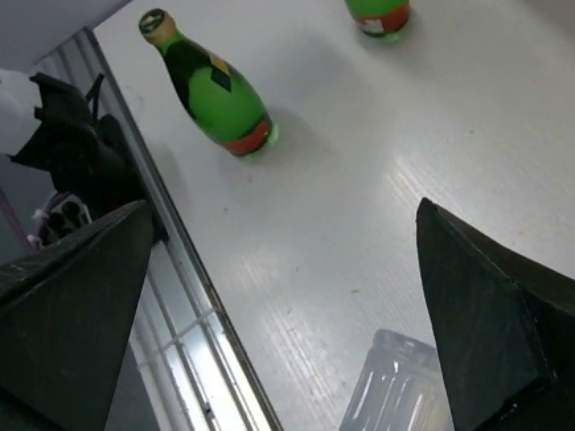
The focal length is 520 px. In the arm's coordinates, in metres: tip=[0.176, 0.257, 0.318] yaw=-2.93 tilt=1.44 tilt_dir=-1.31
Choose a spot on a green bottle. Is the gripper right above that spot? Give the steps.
Green bottle: at (220, 101)
Spot straight below the gripper: (437, 372)
Offset right in the image ≈ -0.154 m
Offset up in the image ≈ 0.226 m
Image right, in the arm's axes = (cos(yaw), sin(yaw)) = (cos(-2.93), sin(-2.93)) = (-0.978, -0.210)
Image up, in the arm's axes = (-sin(yaw), cos(yaw)) = (0.210, -0.978)
Move = offset right · image right + offset up · image up = -0.154 · (-0.978, -0.210) + 0.226 · (0.210, -0.978) = (0.198, -0.189) m
Goal = tip + move = (0.176, 0.257) + (0.198, -0.189) = (0.374, 0.068) m
Length of the move = √(0.198² + (-0.189)²) = 0.274 m
Lined up (within 0.02 m)? 0.274 ≥ 0.02, so no
